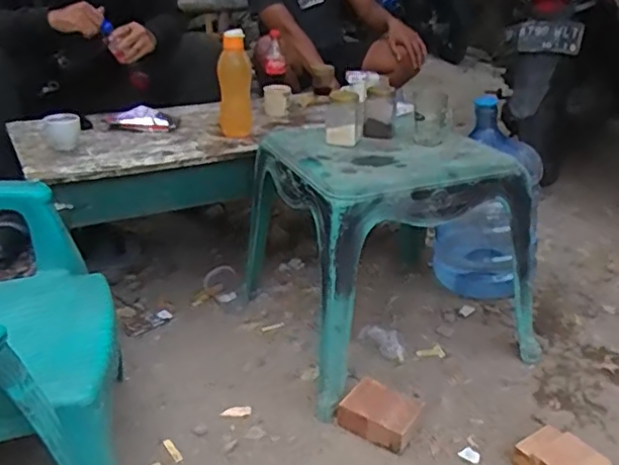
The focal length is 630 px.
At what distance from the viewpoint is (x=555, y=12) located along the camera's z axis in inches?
71.18

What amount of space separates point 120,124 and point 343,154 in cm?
60.6

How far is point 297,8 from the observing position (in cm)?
201.4

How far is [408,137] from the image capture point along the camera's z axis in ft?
4.244

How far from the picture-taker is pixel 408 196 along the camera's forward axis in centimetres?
110.0

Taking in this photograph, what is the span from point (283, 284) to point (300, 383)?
0.384m

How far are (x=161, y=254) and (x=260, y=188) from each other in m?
0.382

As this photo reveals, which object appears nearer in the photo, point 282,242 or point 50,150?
point 50,150

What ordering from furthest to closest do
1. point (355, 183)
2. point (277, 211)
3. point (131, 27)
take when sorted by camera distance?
point (277, 211), point (131, 27), point (355, 183)

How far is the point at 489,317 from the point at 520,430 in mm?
341

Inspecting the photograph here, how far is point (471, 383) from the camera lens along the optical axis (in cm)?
127.3

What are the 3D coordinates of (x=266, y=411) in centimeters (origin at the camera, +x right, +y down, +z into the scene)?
(-8.1, 34.0, 118.8)

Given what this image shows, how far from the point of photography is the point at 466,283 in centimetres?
152.0

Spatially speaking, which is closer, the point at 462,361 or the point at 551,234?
the point at 462,361

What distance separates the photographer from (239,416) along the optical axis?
1173mm

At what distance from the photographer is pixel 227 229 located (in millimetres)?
1855

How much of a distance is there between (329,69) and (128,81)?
1.825ft

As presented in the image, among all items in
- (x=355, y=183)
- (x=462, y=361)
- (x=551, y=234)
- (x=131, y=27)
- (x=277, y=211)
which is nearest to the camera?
(x=355, y=183)

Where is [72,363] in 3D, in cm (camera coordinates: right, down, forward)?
(-35.0, 19.3, 92.4)

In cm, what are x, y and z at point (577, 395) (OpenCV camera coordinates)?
(52.4, 32.0, 122.7)

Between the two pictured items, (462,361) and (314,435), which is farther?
(462,361)

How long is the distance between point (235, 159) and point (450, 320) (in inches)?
24.24

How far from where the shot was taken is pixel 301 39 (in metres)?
1.984
